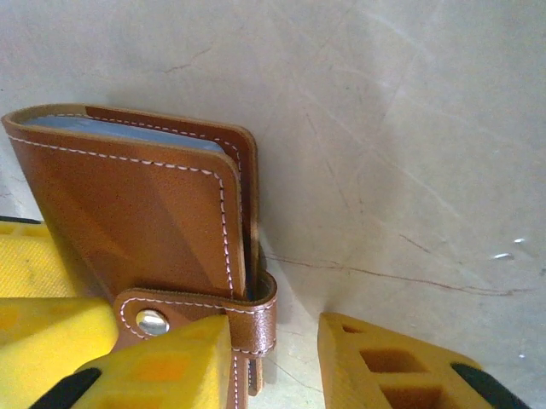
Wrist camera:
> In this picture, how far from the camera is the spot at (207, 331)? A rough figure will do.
Around 8 centimeters
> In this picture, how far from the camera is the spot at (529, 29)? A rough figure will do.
Around 5 centimeters
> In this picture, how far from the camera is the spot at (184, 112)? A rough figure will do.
Around 9 centimeters
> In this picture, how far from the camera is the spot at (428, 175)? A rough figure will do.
Around 6 centimeters
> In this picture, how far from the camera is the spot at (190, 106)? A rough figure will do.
Around 9 centimeters
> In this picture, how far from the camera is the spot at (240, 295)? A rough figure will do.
Around 9 centimeters
